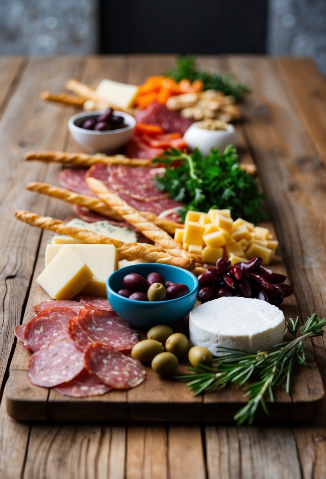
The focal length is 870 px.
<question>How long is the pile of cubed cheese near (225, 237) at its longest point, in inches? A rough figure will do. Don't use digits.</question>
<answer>Five inches.</answer>
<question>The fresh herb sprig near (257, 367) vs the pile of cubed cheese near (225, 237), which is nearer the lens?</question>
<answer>The fresh herb sprig.</answer>
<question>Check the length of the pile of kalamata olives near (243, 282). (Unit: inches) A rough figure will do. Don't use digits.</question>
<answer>Four inches.</answer>
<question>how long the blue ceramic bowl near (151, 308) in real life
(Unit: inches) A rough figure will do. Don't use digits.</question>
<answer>Four inches.</answer>
